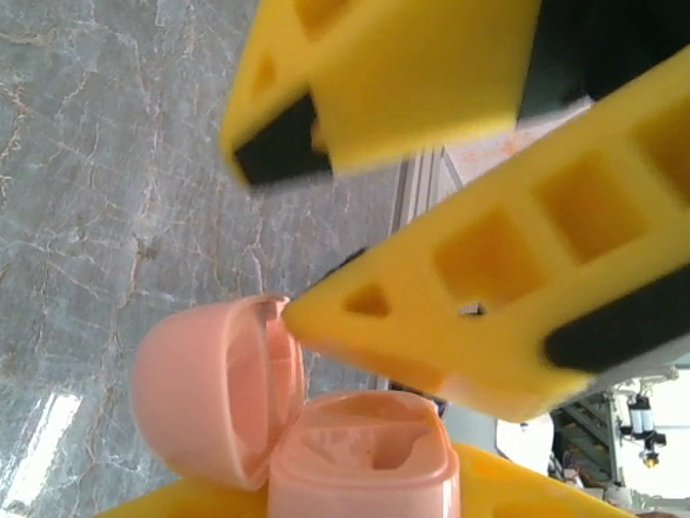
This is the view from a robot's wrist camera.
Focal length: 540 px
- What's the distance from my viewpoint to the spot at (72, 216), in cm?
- 22.7 cm
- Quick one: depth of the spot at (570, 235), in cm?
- 5.8 cm
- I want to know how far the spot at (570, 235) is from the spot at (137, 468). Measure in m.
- 0.230 m
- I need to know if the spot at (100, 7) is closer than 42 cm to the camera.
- Yes
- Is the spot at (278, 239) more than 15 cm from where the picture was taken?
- Yes
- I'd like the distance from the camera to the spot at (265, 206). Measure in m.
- 0.349 m
